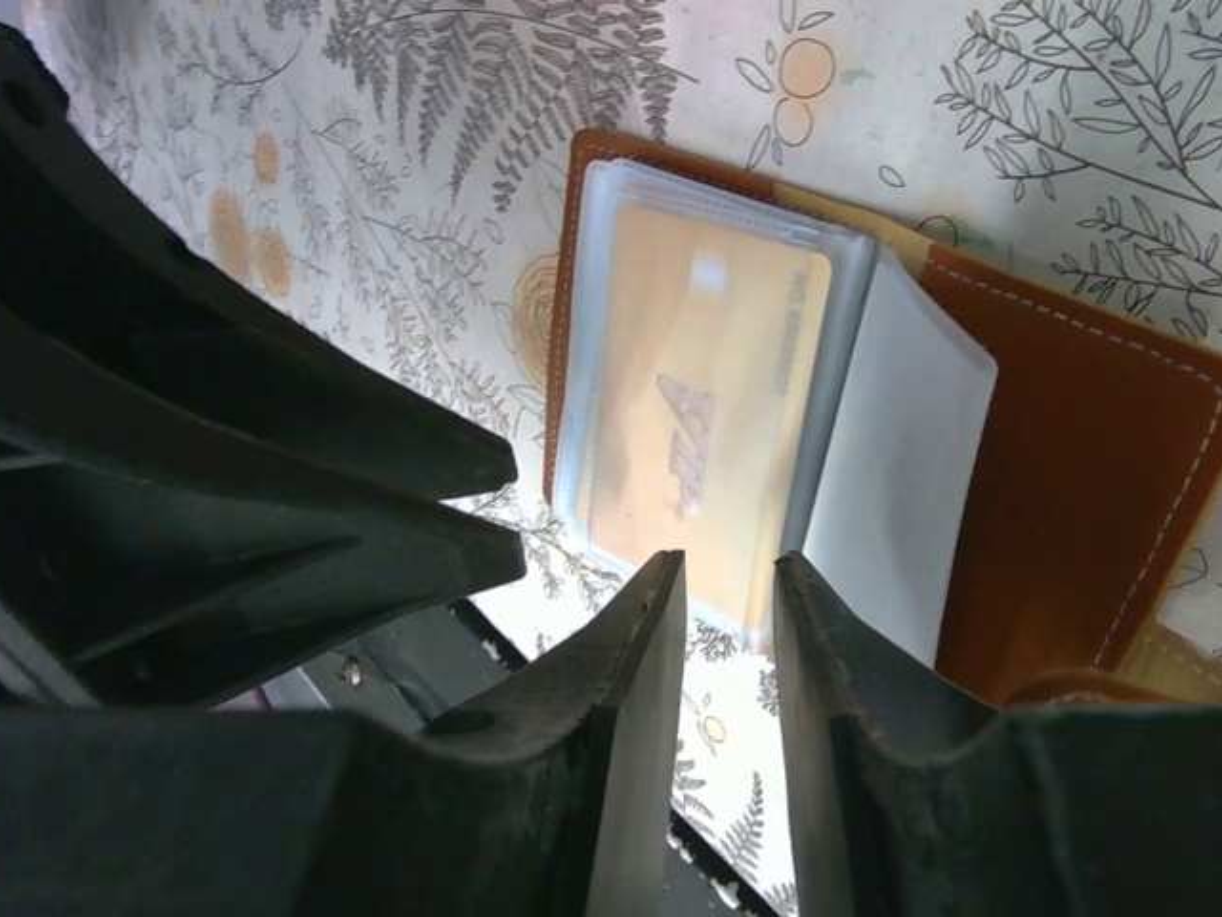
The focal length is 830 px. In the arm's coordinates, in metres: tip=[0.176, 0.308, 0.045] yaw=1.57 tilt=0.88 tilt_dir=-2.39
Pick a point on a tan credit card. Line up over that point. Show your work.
Tan credit card: at (715, 306)
Where the gripper would land: (823, 524)
Gap right in the picture: about -0.025 m
Gap up in the picture: about 0.044 m
Picture right, in the arm's axes = (cos(yaw), sin(yaw)) = (cos(1.57), sin(1.57)) = (0.001, 1.000)
Picture up, in the arm's axes = (-sin(yaw), cos(yaw)) = (-1.000, 0.001)
Move = gap right * picture right + gap up * picture up = -0.025 * (0.001, 1.000) + 0.044 * (-1.000, 0.001) = (-0.044, -0.025) m
New position = tip + move = (0.176, 0.308) + (-0.044, -0.025) = (0.132, 0.283) m
Distance to move = sqrt((-0.044)^2 + (-0.025)^2) = 0.051 m
Already lined up (within 0.02 m)? 0.051 >= 0.02, so no
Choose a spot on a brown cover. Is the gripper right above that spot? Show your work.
Brown cover: at (1125, 405)
Where the gripper would land: (823, 524)
Gap right in the picture: about 0.054 m
Gap up in the picture: about 0.031 m
Picture right, in the arm's axes = (cos(yaw), sin(yaw)) = (cos(1.57), sin(1.57)) = (0.001, 1.000)
Picture up, in the arm's axes = (-sin(yaw), cos(yaw)) = (-1.000, 0.001)
Move = gap right * picture right + gap up * picture up = 0.054 * (0.001, 1.000) + 0.031 * (-1.000, 0.001) = (-0.031, 0.054) m
New position = tip + move = (0.176, 0.308) + (-0.031, 0.054) = (0.145, 0.362) m
Distance to move = sqrt((-0.031)^2 + 0.054^2) = 0.062 m
Lined up (within 0.02 m)? 0.062 >= 0.02, so no
